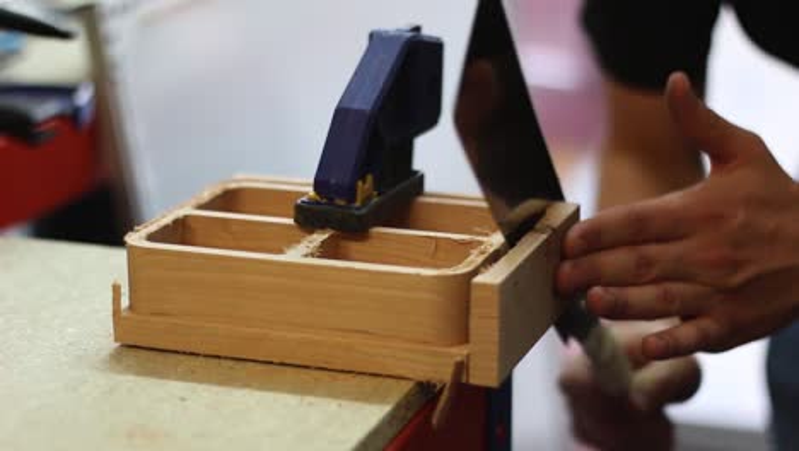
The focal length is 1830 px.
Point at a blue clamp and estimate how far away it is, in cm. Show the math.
Pixel: (376, 134)
Edge pixels: (335, 228), (420, 29)
Size in the image = sqrt((420 - 335)^2 + (228 - 29)^2) = 216 px
Actual size ≈ 11.5 cm
Depth = focal length * actual size / size in the image = 1830 * 11.5 / 216 = 97.4 cm
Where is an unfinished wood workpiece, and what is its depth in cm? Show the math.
Pixel: (342, 284)
Edge pixels: (130, 277), (560, 304)
Size in the image = sqrt((560 - 130)^2 + (304 - 277)^2) = 431 px
Actual size ≈ 22.1 cm
Depth = focal length * actual size / size in the image = 1830 * 22.1 / 431 = 93.8 cm
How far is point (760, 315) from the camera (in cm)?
109.2
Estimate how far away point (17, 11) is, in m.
1.113
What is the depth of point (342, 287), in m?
0.920
